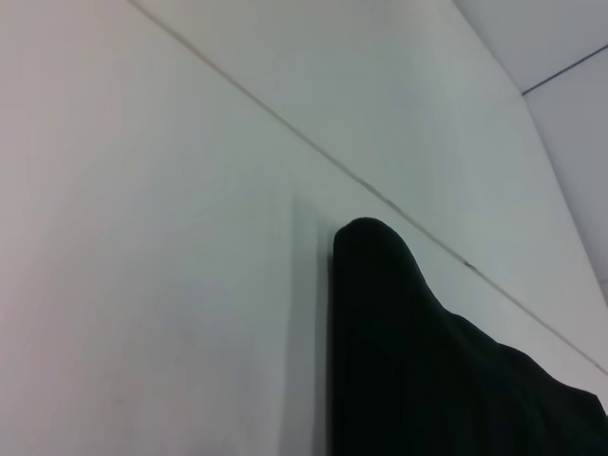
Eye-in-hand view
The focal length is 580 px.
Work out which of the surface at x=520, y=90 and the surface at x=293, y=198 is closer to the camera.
The surface at x=520, y=90 and the surface at x=293, y=198 differ in depth, and the closer of them is the surface at x=293, y=198.
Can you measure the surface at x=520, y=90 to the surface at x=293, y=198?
Measured point to point, the surface at x=520, y=90 and the surface at x=293, y=198 are 847 millimetres apart.
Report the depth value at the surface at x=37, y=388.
The surface at x=37, y=388 sits 147 millimetres from the camera.
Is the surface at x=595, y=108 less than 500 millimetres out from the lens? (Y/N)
N
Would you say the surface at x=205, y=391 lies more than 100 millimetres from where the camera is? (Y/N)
Y
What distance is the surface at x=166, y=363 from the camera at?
In this image, the depth of the surface at x=166, y=363 is roughly 180 millimetres.
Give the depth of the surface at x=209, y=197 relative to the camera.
The camera's distance to the surface at x=209, y=197 comes out to 231 millimetres.
